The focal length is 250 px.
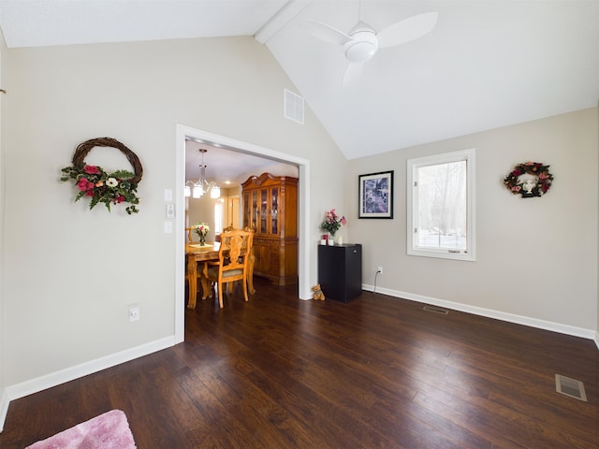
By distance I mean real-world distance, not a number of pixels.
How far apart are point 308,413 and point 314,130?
12.4 ft

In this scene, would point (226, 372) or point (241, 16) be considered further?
point (241, 16)

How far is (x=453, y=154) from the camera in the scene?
3.58 m

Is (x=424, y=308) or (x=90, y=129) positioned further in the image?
(x=424, y=308)

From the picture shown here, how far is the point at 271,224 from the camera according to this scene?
17.3 feet

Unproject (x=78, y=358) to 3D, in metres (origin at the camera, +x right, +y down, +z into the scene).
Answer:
(-1.80, 1.09, 2.03)

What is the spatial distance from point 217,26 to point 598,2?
11.0 ft

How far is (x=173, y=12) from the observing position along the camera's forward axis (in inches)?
84.4

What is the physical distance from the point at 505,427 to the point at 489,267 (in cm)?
226

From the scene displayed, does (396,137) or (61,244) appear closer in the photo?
(61,244)

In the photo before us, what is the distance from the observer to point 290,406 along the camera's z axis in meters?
1.71

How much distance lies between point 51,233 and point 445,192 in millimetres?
4500

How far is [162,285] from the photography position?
2484 mm

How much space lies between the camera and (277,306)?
12.2 feet

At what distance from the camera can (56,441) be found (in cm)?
140

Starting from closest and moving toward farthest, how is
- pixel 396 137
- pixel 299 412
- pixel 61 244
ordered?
1. pixel 299 412
2. pixel 61 244
3. pixel 396 137

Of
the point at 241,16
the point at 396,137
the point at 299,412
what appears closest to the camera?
the point at 299,412

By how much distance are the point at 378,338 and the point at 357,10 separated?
138 inches

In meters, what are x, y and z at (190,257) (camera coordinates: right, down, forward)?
(-1.58, 0.48, 3.63)

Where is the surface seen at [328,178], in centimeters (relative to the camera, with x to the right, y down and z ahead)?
(50, -81, 440)

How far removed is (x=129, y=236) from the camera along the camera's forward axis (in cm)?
229

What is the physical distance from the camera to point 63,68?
1954 mm

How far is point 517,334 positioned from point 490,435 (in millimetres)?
1856
